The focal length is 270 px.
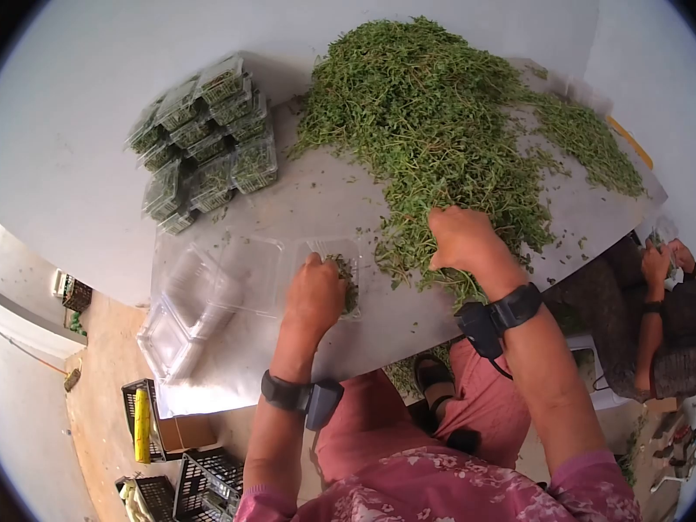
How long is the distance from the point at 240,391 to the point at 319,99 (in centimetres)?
69.1

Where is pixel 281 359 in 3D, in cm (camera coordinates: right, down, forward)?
(-7.9, 11.7, 29.7)

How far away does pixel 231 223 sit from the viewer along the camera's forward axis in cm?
53.5

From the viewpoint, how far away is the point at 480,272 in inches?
10.32

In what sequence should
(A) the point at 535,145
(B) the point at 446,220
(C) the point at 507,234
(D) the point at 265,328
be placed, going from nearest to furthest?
(B) the point at 446,220 → (C) the point at 507,234 → (D) the point at 265,328 → (A) the point at 535,145

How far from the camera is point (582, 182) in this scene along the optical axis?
1.411 feet

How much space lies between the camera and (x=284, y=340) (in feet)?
1.01

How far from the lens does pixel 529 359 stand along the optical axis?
0.23 meters

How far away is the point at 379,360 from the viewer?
1.192ft

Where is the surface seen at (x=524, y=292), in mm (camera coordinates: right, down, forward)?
(185, 32, 235)

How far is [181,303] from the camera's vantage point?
17.15 inches

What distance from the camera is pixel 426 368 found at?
2.070 feet

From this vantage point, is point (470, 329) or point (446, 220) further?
point (446, 220)

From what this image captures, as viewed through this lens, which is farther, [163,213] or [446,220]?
[163,213]

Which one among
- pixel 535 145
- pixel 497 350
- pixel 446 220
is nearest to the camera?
pixel 497 350

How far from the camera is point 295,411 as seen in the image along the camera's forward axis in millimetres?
288

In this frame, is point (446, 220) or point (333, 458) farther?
point (333, 458)

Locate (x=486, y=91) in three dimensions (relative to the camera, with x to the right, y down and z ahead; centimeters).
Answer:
(38.7, -48.9, 57.1)

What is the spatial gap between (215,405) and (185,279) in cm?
23.6

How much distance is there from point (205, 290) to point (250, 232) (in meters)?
0.15

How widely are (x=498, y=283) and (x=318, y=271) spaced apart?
21.7 centimetres

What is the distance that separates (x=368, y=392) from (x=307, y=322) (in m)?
0.27

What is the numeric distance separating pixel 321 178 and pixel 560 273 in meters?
0.50
